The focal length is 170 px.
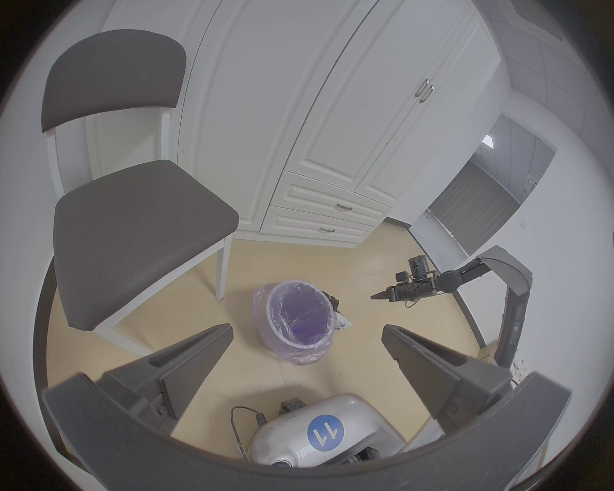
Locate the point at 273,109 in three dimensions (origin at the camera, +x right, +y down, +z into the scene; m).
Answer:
(-0.108, -0.444, 0.440)

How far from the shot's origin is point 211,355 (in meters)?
0.067

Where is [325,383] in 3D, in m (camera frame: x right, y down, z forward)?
(0.080, 0.569, 0.559)

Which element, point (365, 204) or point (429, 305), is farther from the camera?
point (429, 305)

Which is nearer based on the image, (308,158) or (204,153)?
(204,153)

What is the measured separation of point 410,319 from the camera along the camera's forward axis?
1048mm

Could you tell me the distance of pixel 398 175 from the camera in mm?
817

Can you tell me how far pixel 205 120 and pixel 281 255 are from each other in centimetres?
73.1

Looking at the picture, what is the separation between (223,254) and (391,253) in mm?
1602

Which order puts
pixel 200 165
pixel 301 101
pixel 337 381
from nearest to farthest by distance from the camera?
pixel 301 101 → pixel 200 165 → pixel 337 381

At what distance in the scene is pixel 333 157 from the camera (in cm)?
64.8

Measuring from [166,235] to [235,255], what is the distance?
567 millimetres

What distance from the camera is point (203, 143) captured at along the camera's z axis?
45.1cm

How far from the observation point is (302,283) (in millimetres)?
568

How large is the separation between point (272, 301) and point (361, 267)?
2.927 ft

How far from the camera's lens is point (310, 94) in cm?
42.6

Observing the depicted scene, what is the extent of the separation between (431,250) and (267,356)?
297.0cm

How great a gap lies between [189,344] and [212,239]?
276mm

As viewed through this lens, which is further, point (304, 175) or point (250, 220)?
point (250, 220)

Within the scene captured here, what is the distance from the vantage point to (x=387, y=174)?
0.795 metres

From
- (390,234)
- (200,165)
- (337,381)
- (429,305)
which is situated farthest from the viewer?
(390,234)

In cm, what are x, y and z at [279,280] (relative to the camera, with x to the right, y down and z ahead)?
(-13.5, 17.7, 82.0)

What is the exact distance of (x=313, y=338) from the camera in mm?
449
